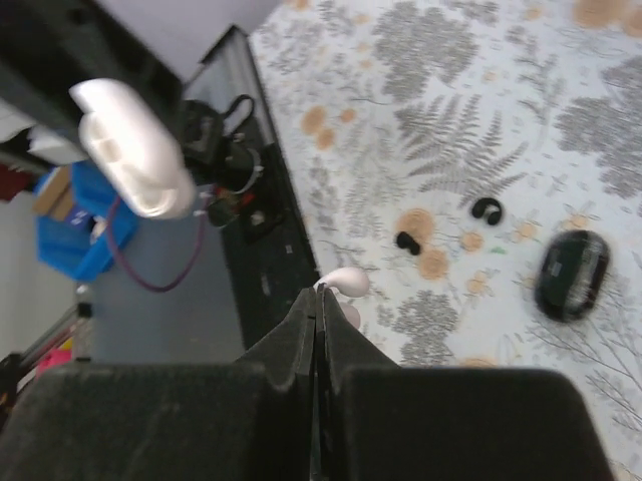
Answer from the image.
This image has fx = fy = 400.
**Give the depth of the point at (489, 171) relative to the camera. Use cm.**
about 34.5 cm

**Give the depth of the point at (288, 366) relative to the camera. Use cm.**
about 7.7 cm

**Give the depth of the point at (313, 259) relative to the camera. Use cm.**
about 44.7 cm

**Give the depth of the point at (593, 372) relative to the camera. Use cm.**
about 26.5 cm

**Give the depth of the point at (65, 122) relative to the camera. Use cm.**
about 19.9 cm

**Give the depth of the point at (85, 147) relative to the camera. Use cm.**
about 19.7 cm

